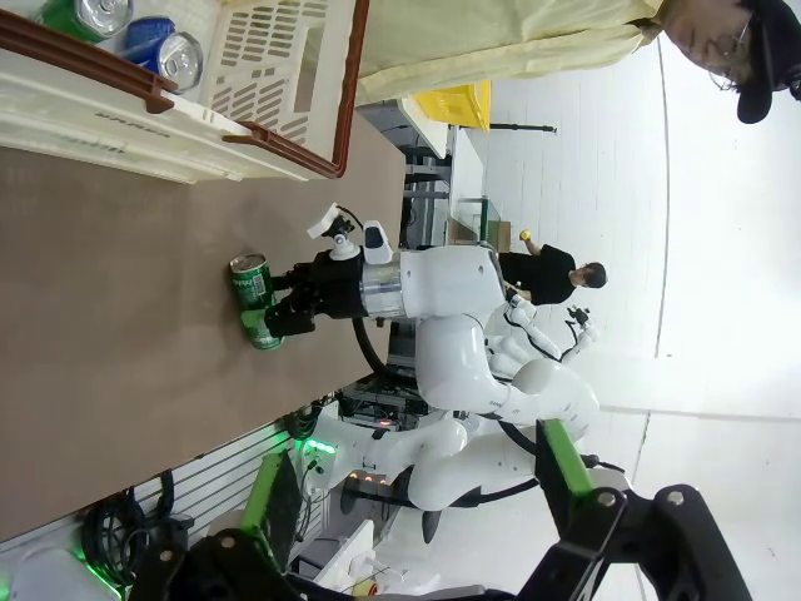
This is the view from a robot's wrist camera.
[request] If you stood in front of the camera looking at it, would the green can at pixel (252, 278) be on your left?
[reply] no
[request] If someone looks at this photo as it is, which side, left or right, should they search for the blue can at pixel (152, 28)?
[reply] left
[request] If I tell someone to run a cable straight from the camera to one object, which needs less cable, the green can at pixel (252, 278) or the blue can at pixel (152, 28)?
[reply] the blue can
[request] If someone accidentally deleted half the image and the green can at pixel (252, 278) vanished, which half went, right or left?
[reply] left
